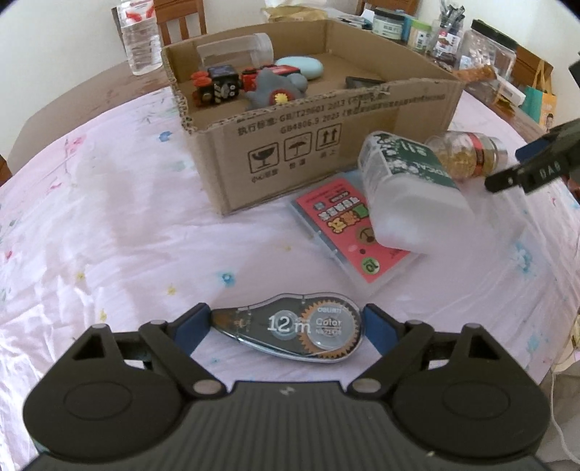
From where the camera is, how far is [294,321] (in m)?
0.14

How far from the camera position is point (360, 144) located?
19.3 cm

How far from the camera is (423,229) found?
0.15 meters

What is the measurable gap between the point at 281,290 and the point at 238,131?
9.6 cm

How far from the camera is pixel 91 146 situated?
24.3 centimetres

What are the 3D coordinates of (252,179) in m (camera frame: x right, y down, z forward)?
(-0.022, -0.042, 0.172)

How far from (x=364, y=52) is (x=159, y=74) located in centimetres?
32.4

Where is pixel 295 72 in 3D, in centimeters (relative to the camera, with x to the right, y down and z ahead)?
(0.9, -16.7, 22.5)

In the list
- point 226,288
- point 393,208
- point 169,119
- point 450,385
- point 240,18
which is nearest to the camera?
point 450,385

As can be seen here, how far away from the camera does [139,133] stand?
0.817 feet

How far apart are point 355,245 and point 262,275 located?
0.06 meters

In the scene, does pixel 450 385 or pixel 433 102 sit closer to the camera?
pixel 450 385

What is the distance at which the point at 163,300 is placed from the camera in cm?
15.6

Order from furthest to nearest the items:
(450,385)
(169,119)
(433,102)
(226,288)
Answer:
(169,119)
(433,102)
(226,288)
(450,385)

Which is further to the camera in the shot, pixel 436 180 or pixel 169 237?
pixel 169 237

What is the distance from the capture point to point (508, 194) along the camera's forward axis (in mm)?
212

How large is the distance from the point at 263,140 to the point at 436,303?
0.495 ft

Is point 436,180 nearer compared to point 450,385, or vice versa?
point 450,385

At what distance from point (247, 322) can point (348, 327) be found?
54 millimetres

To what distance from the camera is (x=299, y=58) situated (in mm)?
272

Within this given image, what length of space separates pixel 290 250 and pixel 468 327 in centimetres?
12.0

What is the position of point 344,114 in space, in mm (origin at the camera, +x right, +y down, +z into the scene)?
(38, -85, 161)

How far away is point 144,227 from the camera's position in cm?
18.3
